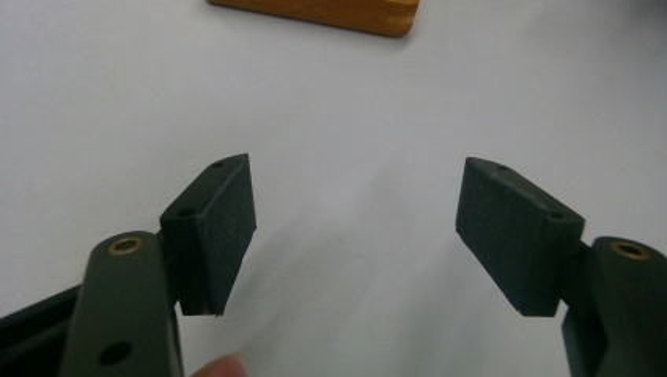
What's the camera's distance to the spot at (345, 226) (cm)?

13.3 centimetres.

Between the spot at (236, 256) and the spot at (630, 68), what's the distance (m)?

0.246 metres.

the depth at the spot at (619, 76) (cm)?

19.7 centimetres.

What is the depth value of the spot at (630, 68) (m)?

0.201 metres.

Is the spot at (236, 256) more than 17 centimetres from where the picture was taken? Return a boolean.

False

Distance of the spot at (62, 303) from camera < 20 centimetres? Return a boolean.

True

